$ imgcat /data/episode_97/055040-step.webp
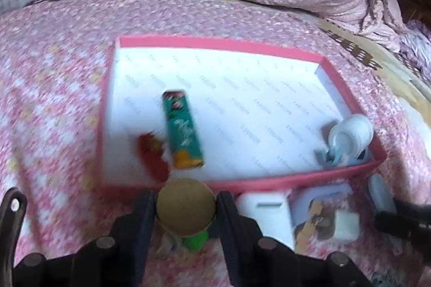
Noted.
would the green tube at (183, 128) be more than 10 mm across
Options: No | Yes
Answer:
Yes
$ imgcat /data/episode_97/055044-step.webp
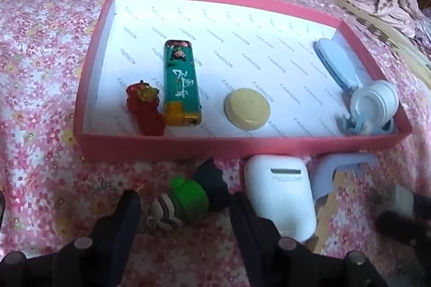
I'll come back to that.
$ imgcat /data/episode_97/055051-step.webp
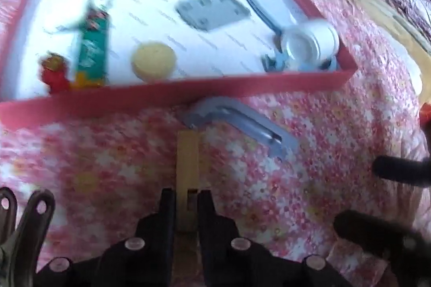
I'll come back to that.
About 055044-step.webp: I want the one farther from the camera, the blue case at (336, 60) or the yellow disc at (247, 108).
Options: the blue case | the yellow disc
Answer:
the blue case
